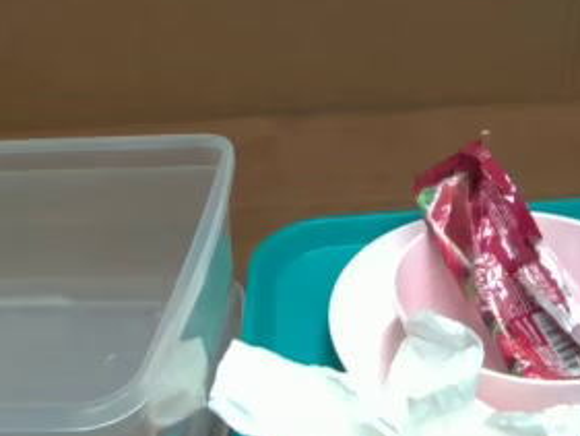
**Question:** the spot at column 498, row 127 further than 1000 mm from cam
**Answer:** no

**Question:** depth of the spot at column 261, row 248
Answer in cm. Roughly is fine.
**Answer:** Depth: 40 cm.

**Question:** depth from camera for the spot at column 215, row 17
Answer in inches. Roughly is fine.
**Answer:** The camera is 22 in from the spot at column 215, row 17.

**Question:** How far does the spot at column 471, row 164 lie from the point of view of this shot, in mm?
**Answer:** The camera is 331 mm from the spot at column 471, row 164.

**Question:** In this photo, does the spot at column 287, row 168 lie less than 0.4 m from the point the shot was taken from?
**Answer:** no

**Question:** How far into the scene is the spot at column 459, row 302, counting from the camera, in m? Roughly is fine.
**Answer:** The depth is 0.31 m.

